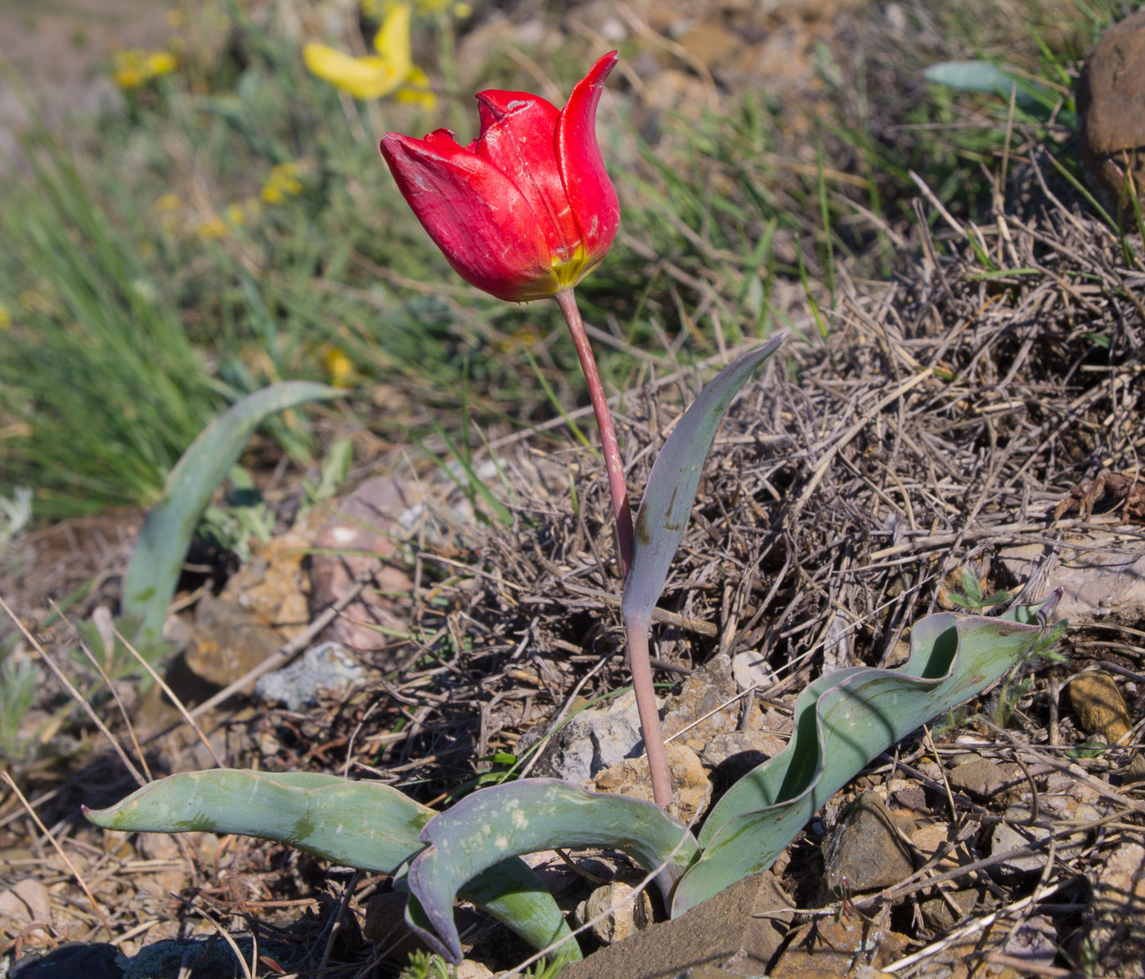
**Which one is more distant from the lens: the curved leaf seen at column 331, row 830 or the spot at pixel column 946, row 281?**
the spot at pixel column 946, row 281

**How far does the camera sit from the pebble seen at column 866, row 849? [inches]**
10.6 inches

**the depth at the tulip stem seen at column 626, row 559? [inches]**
10.3 inches

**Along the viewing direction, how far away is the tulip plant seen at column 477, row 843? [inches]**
9.5 inches

